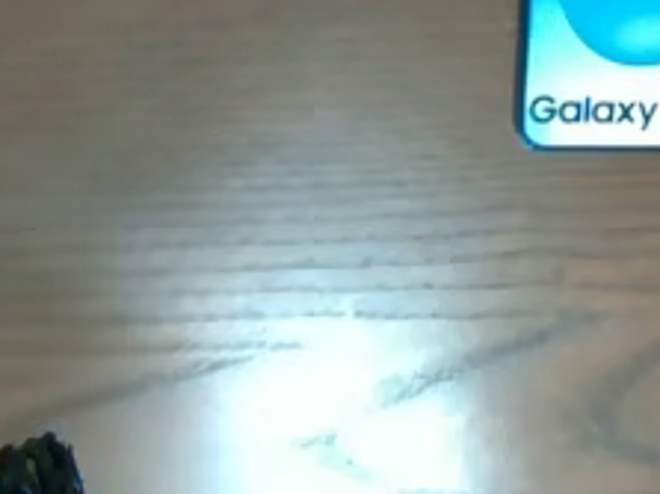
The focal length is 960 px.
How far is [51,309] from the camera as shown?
1.037ft

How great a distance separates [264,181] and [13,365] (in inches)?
3.81

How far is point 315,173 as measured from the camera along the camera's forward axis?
0.304 meters

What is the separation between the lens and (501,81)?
29.6 centimetres

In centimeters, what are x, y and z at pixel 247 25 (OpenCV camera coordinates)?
(-2.3, -6.5, 28.8)

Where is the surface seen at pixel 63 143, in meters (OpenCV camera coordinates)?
(-0.076, -0.031, 0.298)

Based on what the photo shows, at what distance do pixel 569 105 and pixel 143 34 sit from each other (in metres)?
0.129

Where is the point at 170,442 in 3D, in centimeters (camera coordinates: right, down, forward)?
(-5.0, 6.4, 33.4)

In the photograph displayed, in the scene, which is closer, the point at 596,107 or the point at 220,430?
the point at 596,107

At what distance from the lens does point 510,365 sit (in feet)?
1.082

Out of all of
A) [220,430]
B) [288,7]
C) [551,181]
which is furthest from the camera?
[220,430]

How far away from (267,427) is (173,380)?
35 mm

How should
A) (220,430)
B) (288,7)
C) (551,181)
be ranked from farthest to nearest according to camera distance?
1. (220,430)
2. (551,181)
3. (288,7)

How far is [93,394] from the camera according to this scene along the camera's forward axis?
327mm

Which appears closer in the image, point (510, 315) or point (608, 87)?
point (608, 87)

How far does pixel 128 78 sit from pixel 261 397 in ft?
0.366

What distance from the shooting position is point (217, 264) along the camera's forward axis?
31.3 centimetres

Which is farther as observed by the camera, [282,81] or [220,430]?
[220,430]

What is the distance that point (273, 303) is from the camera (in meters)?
0.318

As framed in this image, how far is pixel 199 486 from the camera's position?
13.39 inches

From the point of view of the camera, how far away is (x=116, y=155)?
0.985 feet

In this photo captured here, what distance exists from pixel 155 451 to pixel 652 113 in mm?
196

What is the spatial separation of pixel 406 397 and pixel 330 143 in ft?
0.305
